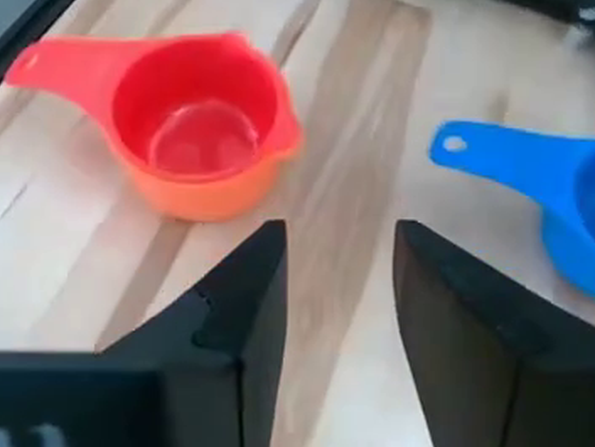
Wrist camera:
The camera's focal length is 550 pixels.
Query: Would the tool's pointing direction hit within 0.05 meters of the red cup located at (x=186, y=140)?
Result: No.
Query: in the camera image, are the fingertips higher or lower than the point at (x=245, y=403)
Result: Higher.
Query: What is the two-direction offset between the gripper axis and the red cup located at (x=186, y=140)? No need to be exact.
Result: Left: 0.07 meters, then down: 0.04 meters.
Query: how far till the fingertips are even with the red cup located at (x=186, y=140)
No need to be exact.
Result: 0.17 meters.
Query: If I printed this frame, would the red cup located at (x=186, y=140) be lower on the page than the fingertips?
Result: No.
